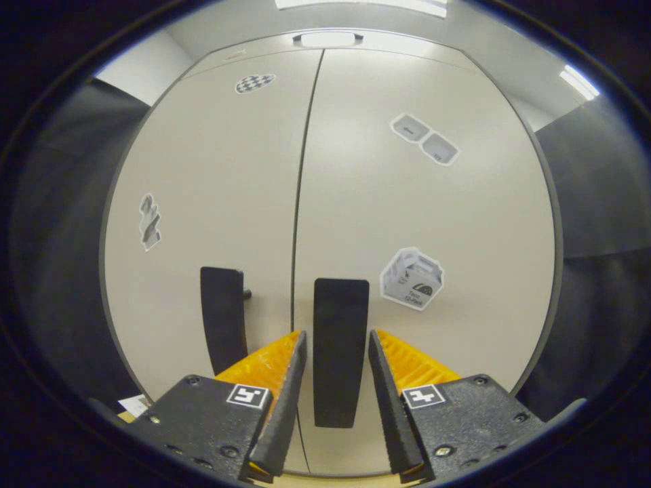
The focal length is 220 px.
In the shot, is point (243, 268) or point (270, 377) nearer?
point (270, 377)

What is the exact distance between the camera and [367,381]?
0.14 m

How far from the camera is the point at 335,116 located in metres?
0.16

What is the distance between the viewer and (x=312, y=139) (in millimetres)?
160

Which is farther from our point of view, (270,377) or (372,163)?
(372,163)

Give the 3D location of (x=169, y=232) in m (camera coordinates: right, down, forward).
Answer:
(-0.142, -0.013, 0.163)

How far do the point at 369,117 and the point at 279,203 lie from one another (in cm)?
11.6

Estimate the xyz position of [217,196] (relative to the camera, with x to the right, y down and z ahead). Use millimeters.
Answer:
(-90, -45, 162)

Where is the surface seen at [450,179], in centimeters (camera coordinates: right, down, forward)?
(9.9, -5.9, 14.6)

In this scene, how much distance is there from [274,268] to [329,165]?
0.10 meters

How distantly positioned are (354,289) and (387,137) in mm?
138

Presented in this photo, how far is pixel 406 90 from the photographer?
0.519 ft

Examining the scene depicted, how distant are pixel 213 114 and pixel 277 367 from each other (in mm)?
260

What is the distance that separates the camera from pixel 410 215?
0.15 meters

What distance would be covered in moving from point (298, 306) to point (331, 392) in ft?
0.24

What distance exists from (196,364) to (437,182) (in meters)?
0.28

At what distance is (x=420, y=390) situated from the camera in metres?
0.06

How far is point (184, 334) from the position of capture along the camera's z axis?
0.509 feet

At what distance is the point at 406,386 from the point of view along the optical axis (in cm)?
7.2

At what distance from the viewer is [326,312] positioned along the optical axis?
11.2 centimetres
